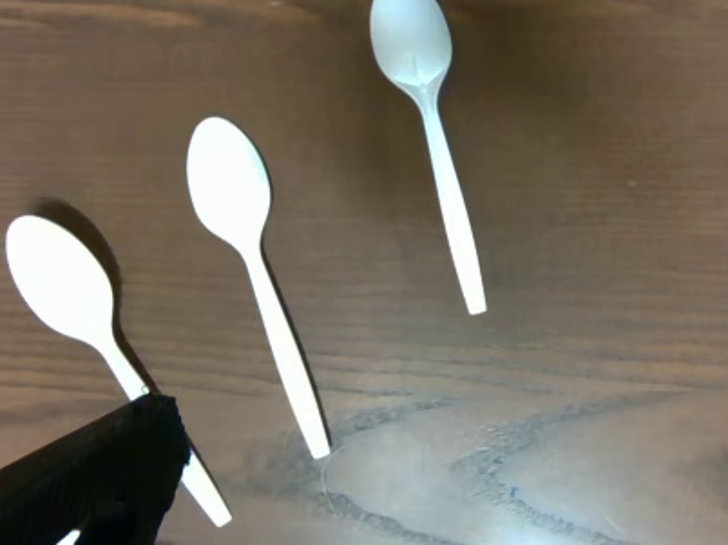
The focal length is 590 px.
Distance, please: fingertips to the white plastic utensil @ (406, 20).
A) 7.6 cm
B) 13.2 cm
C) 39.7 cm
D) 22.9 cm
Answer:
D
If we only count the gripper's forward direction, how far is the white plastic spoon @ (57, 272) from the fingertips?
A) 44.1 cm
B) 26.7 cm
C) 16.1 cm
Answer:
C
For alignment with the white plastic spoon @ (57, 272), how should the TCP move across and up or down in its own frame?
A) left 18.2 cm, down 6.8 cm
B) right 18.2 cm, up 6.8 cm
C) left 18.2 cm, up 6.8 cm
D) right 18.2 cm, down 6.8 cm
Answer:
A
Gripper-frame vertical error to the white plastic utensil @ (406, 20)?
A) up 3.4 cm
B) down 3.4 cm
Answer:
A
